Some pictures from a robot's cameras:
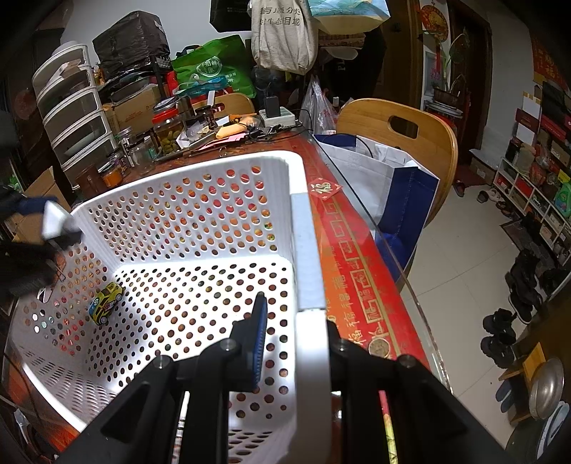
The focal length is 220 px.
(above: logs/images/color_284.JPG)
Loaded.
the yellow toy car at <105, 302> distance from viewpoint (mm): 205
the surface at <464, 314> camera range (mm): 800
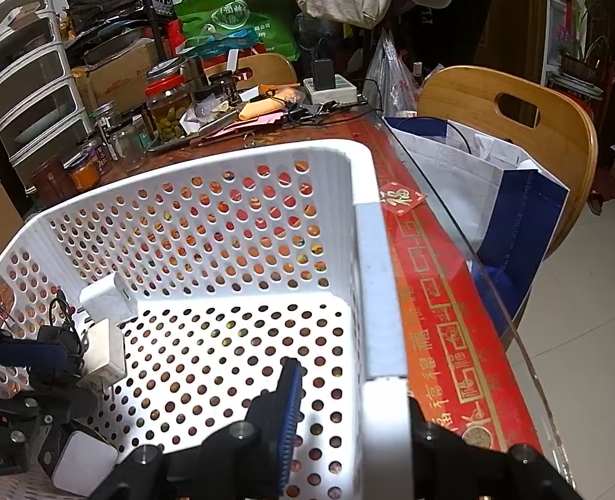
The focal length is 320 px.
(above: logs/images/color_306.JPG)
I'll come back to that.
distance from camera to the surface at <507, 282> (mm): 467
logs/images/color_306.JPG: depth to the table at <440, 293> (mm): 239
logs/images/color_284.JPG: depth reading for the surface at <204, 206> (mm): 202
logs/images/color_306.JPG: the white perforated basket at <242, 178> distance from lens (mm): 189
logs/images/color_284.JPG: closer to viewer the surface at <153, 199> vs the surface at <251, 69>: surface at <153, 199>
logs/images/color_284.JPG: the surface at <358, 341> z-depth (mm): 176
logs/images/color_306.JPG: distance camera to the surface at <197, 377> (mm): 201
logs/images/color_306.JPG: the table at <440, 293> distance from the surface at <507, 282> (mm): 328
